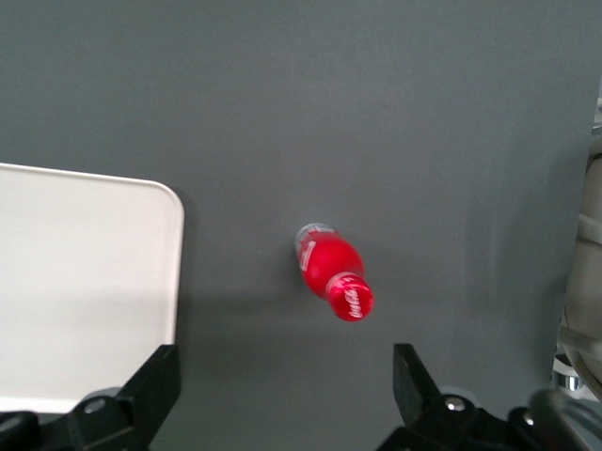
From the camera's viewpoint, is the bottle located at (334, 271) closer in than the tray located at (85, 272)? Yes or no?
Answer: yes
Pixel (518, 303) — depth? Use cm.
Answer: 44.7 cm
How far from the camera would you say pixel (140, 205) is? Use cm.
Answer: 38.1 cm
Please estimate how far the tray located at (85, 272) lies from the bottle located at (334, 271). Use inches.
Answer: 11.2 in
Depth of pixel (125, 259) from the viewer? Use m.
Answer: 0.386 m
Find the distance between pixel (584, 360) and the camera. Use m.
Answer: 0.493 m
